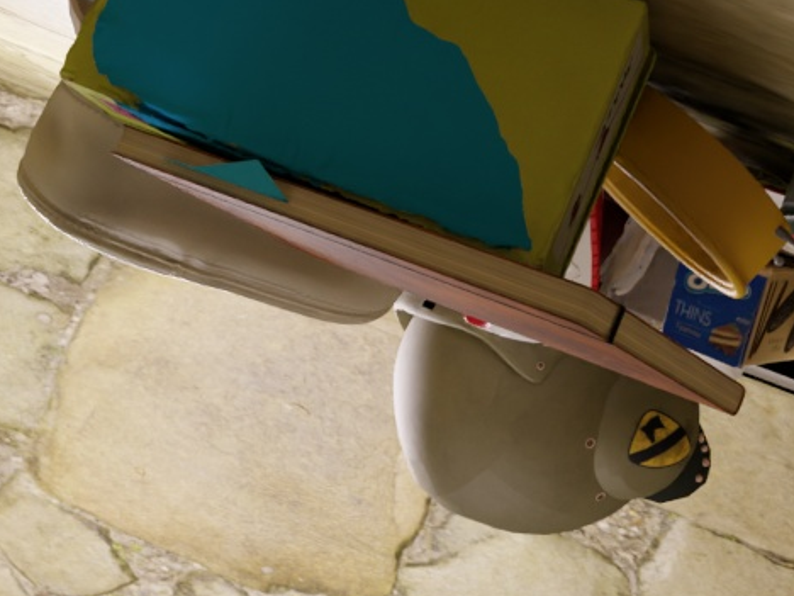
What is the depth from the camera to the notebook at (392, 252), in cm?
64.1
